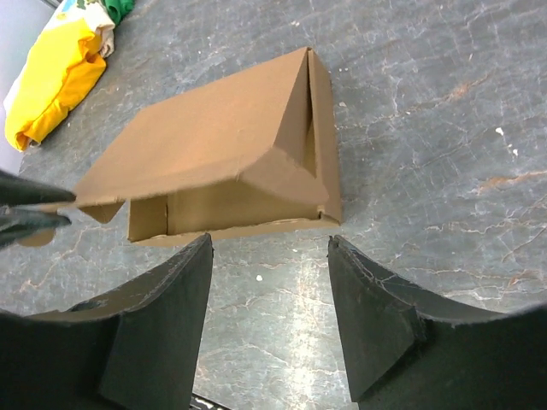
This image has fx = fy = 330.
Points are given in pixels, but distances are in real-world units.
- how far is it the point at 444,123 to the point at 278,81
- ~17.1 cm
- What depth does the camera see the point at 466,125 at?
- ~32.3 cm
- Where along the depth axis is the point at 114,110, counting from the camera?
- ~59.6 cm
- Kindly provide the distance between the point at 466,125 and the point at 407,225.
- ~11.4 cm
